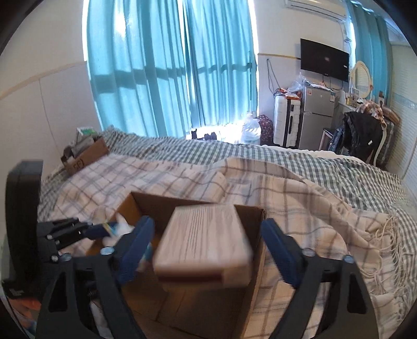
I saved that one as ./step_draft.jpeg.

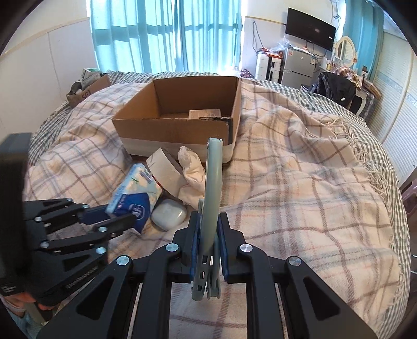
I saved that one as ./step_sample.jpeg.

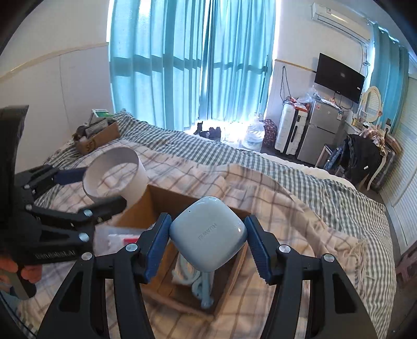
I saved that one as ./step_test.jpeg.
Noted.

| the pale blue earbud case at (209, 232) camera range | 10.3 cm |
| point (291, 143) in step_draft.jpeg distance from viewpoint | 170.5 cm |
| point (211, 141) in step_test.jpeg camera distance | 67.2 cm |
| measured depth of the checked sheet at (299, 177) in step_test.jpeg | 47.7 cm |
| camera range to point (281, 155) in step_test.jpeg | 184.0 cm |
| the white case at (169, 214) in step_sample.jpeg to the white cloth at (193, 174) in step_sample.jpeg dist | 7.2 cm |
